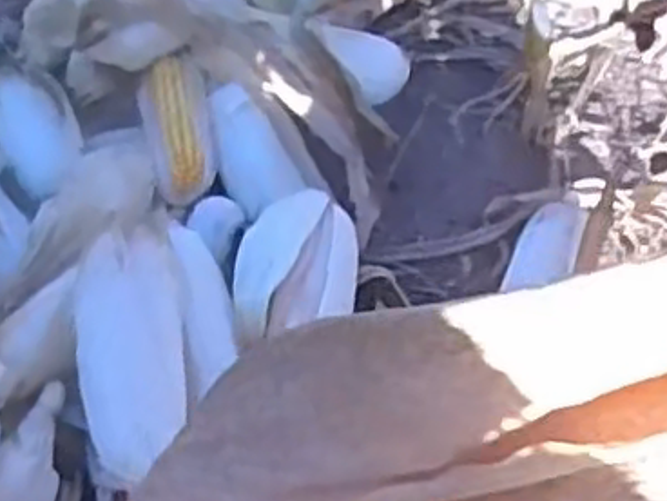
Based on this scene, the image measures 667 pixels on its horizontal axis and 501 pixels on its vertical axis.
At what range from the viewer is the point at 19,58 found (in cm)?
104.2

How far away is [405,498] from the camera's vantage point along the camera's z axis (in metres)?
0.18

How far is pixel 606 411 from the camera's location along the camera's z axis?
0.16 m

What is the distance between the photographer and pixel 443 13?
1.18m

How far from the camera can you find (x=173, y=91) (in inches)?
40.44

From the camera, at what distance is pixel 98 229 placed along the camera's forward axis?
0.85 m

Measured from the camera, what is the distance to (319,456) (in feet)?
0.66
